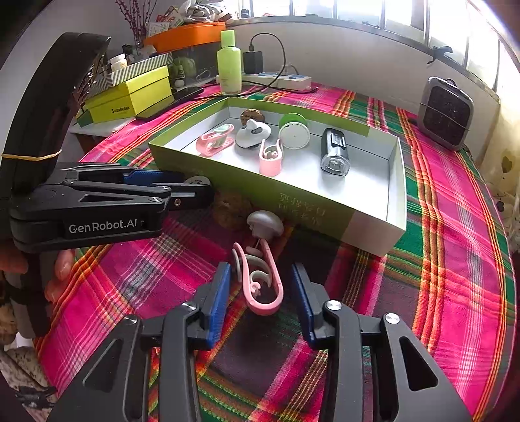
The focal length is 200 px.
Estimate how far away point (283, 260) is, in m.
0.13
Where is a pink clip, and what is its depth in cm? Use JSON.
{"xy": [260, 282], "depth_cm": 11.8}
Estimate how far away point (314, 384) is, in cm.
8.1
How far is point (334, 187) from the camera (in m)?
0.17
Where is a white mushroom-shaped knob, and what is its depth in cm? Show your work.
Position in the image: (265, 222)
Opposite edges: (259, 210), (272, 239)
Apparent span = √((272 − 259)² + (239 − 210)²) = 32 px
Physical span ≈ 2.1 cm
Depth = focal length × physical span / apparent span = 200 × 2.1 / 32 = 13.1 cm
